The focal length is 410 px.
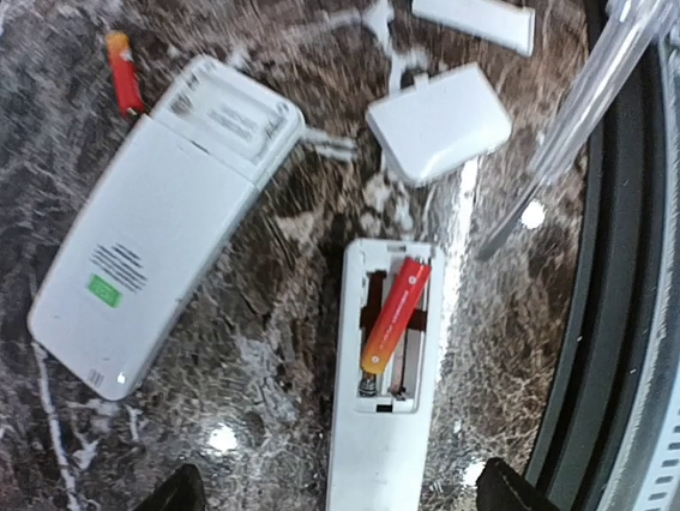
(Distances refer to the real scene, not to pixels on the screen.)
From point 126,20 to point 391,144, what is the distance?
142 millimetres

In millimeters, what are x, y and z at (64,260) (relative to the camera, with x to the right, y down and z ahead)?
(-108, 1, 136)

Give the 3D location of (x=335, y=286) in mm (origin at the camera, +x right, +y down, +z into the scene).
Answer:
(-2, 12, 160)

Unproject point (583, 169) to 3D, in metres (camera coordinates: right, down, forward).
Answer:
(0.116, -0.041, 0.170)

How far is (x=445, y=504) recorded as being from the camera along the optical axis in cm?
15.9

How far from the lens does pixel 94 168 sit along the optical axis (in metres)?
0.155

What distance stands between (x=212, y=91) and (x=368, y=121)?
0.065m

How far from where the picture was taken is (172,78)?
0.523ft

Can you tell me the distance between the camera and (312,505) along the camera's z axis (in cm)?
15.5

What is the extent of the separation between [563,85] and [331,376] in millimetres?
174

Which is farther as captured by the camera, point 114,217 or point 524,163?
point 524,163

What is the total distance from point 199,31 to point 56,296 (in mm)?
130

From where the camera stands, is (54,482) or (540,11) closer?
(54,482)

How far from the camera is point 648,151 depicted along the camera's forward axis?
0.173 metres

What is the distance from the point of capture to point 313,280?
0.160 m

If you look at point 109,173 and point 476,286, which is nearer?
point 109,173

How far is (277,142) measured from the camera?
147 mm

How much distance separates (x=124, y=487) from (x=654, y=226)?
28.9cm

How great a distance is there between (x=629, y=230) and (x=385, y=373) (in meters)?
0.141

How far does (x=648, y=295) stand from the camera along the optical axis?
0.168 metres

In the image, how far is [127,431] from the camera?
15.1cm
